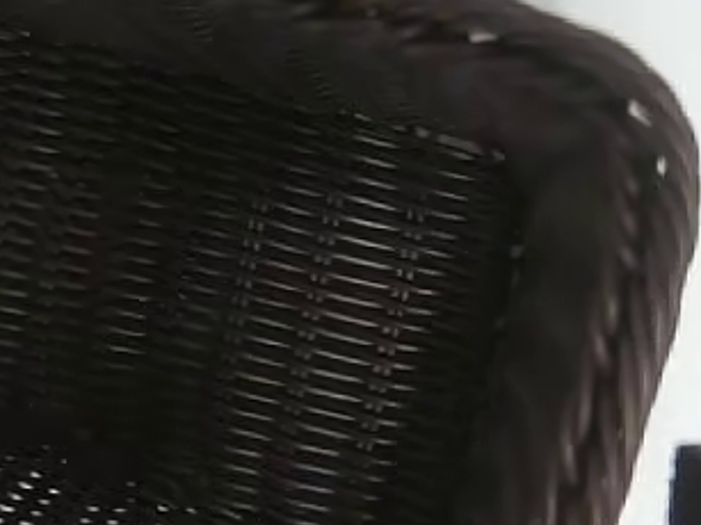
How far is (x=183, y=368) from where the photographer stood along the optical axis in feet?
1.209

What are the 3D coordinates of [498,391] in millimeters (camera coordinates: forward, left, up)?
(325, -40, -35)

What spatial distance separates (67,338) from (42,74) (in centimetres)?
8.7

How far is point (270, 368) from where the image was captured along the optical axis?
36.2 centimetres

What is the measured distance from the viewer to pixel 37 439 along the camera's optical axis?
0.382 meters

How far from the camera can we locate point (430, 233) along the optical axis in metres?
0.348

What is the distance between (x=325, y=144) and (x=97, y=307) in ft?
0.302

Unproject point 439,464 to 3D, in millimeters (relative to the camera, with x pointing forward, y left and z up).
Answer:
(350, -26, -59)

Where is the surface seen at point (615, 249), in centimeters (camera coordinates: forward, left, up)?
(23.8, -5.2, 0.3)

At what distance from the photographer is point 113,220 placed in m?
0.371

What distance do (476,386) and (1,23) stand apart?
0.624ft

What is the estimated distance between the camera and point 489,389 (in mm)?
339

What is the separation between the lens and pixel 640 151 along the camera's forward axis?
9.18 inches

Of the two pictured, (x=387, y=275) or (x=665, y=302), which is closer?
(x=665, y=302)

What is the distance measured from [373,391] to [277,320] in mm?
36

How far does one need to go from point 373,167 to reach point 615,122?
12.5 centimetres

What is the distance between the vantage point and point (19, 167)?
0.378m

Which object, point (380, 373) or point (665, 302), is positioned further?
point (380, 373)

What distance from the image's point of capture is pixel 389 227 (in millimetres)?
351
